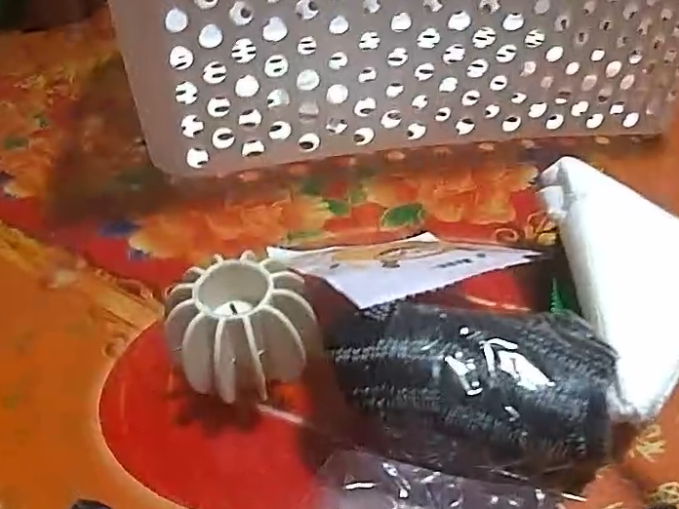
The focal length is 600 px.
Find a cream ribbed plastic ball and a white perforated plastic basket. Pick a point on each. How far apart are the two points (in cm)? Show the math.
Cream ribbed plastic ball: at (237, 327), depth ≈ 15.1 cm
White perforated plastic basket: at (403, 29), depth ≈ 20.3 cm
Offset across the image ≈ 12.0 cm
Depth offset = 20.3 − 15.1 = 5.2 cm
Straight-line distance = √(offset across the image² + depth offset²) = √(12.0² + 5.2²) = 13.1 cm
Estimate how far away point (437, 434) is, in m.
0.134
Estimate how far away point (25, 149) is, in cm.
28.3
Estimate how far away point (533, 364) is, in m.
0.132
